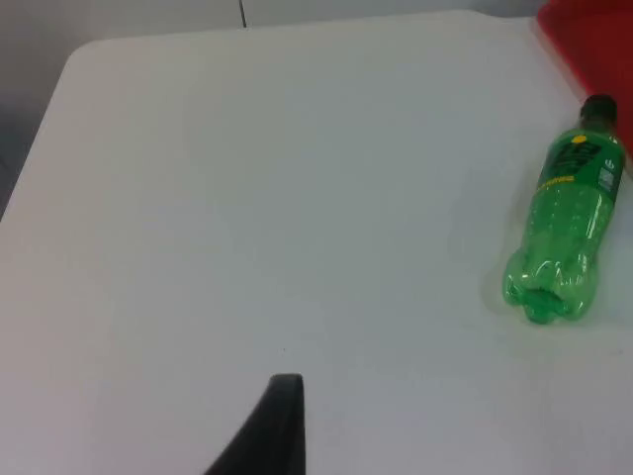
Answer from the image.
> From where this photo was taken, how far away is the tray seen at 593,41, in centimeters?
65.8 cm or so.
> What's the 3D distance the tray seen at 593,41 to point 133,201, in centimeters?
approx 50.9 cm
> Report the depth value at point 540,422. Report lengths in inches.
It's 15.6 in away.
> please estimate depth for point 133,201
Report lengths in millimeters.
It's roughly 548 mm from the lens.
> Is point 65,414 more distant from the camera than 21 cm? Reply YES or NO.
YES
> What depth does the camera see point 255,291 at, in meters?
Approximately 0.476 m.
